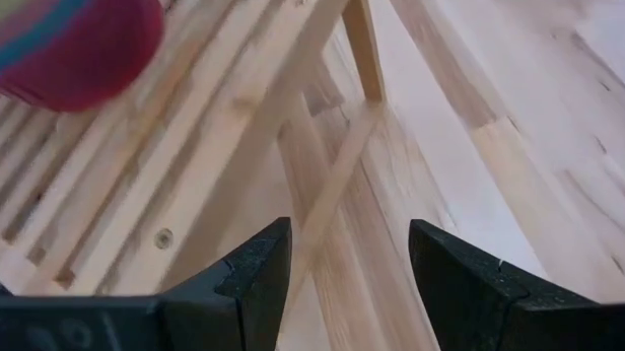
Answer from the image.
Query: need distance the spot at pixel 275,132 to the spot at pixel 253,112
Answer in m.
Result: My estimate is 0.021 metres.
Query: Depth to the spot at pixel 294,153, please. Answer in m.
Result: Roughly 0.355 metres.
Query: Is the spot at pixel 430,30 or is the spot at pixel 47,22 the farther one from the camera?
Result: It's the spot at pixel 430,30.
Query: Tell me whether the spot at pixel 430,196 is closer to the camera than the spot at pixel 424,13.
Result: Yes
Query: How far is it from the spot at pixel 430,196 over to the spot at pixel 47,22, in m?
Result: Just about 0.281 metres.
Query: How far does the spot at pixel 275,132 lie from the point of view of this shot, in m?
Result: 0.181 metres or so.
